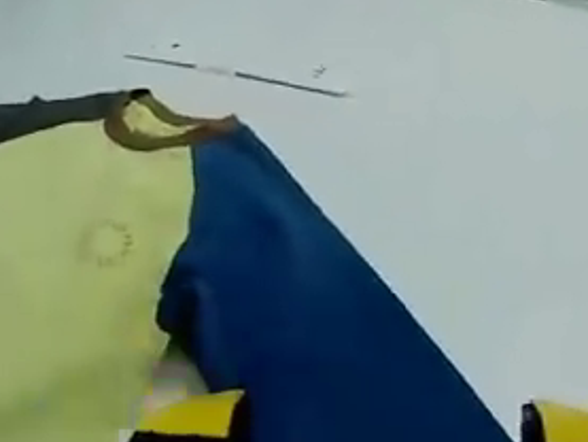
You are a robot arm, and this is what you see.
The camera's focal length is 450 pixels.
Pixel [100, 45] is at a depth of 55.4 centimetres.
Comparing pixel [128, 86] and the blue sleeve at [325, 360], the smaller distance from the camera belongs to the blue sleeve at [325, 360].
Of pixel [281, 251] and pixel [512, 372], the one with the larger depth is pixel [281, 251].
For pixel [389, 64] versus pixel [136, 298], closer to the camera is pixel [136, 298].
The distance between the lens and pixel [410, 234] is 25.3 centimetres.
